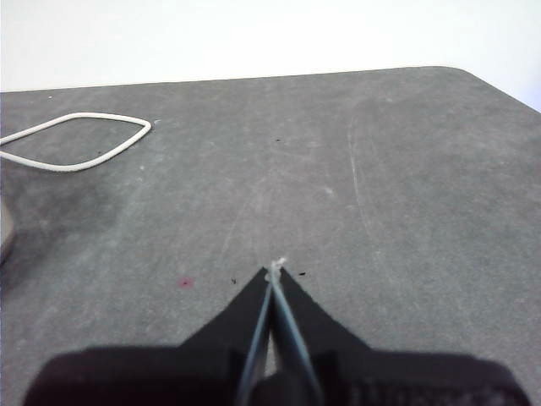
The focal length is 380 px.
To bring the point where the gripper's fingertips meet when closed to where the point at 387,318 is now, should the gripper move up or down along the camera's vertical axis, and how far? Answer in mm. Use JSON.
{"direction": "down", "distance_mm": 53}

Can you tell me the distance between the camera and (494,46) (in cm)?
71.7

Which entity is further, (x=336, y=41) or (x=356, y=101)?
(x=336, y=41)

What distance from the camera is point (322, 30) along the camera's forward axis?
2.246 ft

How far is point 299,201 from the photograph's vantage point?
0.375 meters

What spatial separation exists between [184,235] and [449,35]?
0.639 metres

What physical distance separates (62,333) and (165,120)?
0.369 m

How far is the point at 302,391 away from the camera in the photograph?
0.079 meters

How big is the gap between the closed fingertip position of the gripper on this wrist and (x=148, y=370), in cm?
8.2

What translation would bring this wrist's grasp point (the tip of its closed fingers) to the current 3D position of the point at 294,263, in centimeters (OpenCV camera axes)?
(1.4, 2.3, 17.0)

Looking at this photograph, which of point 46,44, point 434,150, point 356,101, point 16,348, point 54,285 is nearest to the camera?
point 16,348

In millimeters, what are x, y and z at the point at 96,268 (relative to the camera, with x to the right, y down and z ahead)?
(-143, 53, 304)

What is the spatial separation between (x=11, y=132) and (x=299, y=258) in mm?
475

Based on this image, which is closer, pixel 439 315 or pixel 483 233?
pixel 439 315

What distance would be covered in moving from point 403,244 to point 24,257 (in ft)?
1.032

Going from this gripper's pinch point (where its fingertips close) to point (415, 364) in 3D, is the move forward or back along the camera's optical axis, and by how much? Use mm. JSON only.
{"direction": "back", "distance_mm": 77}

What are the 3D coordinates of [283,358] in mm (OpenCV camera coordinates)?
(2, 43, 105)

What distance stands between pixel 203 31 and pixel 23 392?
23.96 inches

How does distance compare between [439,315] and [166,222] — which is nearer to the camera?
[439,315]

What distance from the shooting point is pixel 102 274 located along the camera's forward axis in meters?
0.298

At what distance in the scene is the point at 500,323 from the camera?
251 millimetres

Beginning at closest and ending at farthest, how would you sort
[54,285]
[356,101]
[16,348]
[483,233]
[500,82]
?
[16,348] < [54,285] < [483,233] < [356,101] < [500,82]

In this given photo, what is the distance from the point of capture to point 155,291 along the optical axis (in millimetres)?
283

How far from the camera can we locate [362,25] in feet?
2.251

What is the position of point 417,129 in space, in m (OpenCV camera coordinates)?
(0.184, -0.095, 0.504)

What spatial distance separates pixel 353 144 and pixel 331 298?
0.832 ft

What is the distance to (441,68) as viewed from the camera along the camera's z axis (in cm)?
73.5
